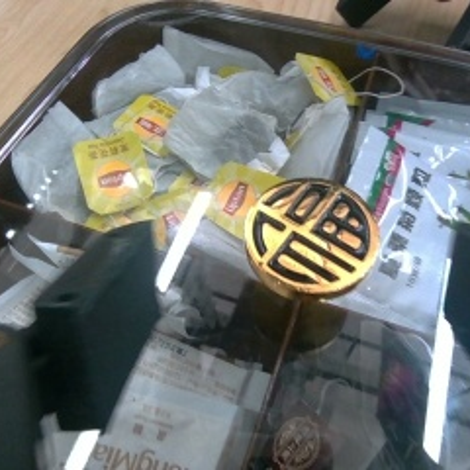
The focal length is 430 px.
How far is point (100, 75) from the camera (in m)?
0.194
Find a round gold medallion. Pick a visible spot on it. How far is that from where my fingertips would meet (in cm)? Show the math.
Where the fingertips would meet: at (298, 263), depth ≈ 11.4 cm
Round gold medallion: at (312, 241), depth ≈ 10.2 cm
Forward = object depth - fingertip depth = 10.2 - 11.4 = -1.2 cm
Right of the fingertips ≈ 0.2 cm
Down from the fingertips ≈ -0.6 cm
Total distance = √(forward² + right² + down²) = √((-1.2)² + 0.2² + (-0.6)²) = 1.4 cm
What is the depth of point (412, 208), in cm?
15.2
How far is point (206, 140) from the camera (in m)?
0.179
